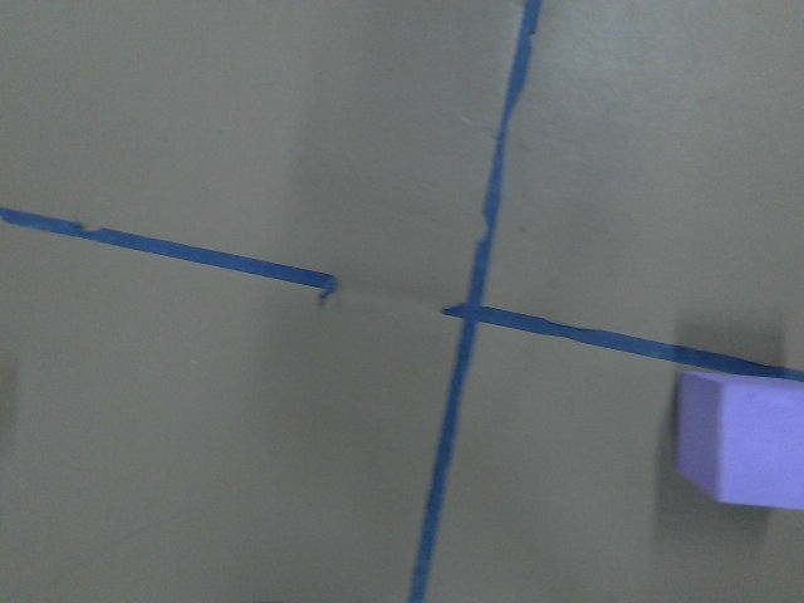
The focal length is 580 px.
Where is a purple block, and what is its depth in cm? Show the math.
Pixel: (741, 423)
Endpoints: (739, 503), (743, 376)
Apparent size = sqrt((743 - 739)^2 + (503 - 376)^2) = 127 px
Real size ≈ 6.2 cm
Depth = focal length * real size / apparent size = 580 * 6.2 / 127 = 28.3 cm
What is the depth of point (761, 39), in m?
0.346
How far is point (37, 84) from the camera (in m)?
0.398
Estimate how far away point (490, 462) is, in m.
0.359
